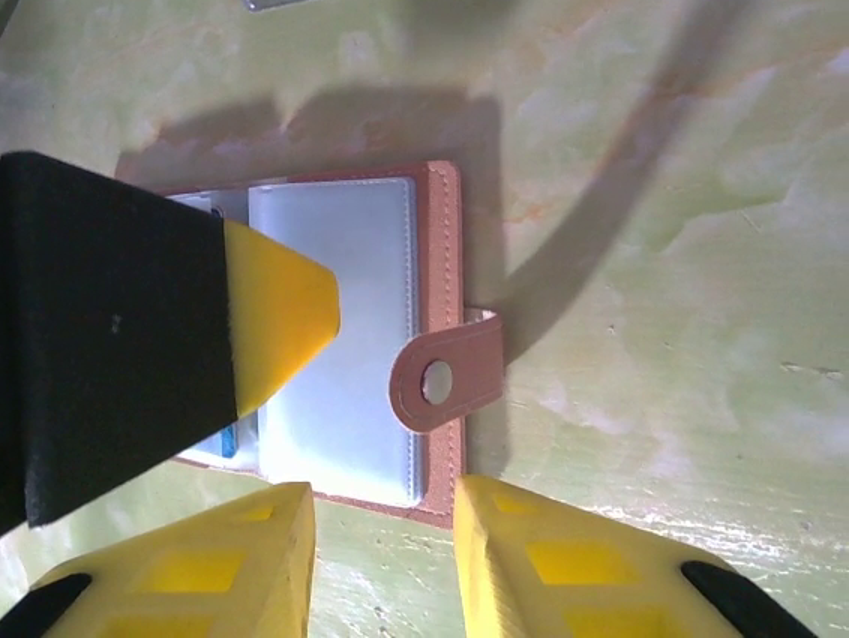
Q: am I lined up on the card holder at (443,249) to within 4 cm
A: Yes
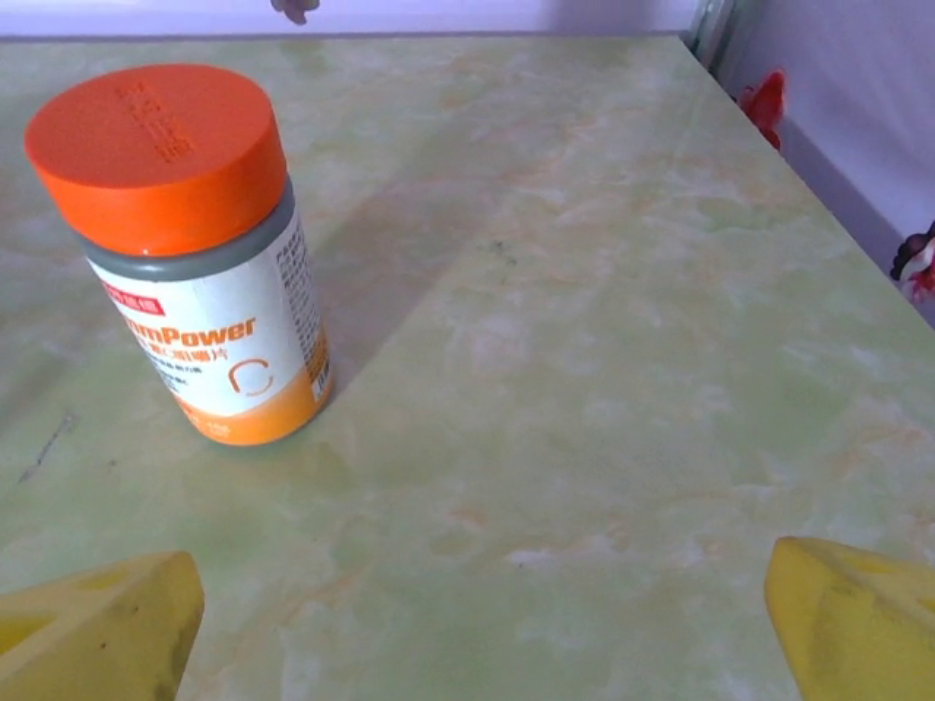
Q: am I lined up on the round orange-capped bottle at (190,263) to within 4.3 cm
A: No
